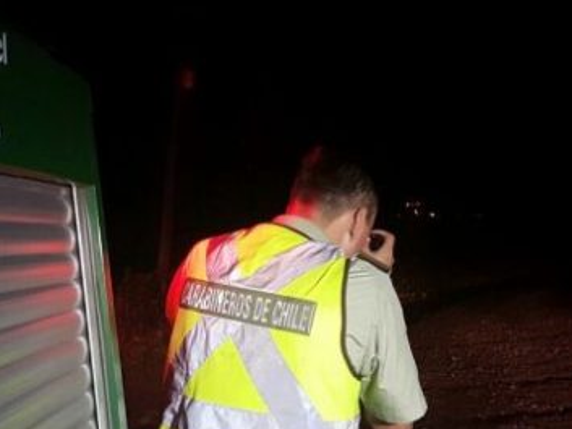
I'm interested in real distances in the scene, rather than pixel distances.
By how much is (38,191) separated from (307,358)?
95 cm

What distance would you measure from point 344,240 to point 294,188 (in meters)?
0.23

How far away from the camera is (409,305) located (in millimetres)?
15038

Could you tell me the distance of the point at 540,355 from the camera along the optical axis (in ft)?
32.3

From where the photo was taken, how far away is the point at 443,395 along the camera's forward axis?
783 cm

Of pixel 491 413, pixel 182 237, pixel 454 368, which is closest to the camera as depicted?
pixel 491 413

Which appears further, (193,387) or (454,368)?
(454,368)

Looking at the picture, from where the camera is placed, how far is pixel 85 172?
2.40 metres

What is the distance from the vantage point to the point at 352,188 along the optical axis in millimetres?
2310

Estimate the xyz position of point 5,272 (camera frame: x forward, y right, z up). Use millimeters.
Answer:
(1899, -757, -158)

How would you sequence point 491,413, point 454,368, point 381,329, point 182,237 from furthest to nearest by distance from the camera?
point 182,237 > point 454,368 > point 491,413 > point 381,329

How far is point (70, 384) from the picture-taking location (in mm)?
2211

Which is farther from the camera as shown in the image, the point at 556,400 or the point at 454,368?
the point at 454,368

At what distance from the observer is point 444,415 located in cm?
710

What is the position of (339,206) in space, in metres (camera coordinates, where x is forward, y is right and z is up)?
(2.29, 0.16, 0.02)

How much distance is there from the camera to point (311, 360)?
1949 mm

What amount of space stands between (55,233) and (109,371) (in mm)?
509

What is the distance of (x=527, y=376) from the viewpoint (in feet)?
28.4

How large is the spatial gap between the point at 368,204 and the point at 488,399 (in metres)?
5.93

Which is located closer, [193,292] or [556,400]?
[193,292]

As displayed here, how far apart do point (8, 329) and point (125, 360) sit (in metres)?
6.40

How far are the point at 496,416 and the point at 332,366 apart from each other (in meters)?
5.62

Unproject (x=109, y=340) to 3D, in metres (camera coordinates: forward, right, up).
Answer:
(2.43, -0.60, -0.43)
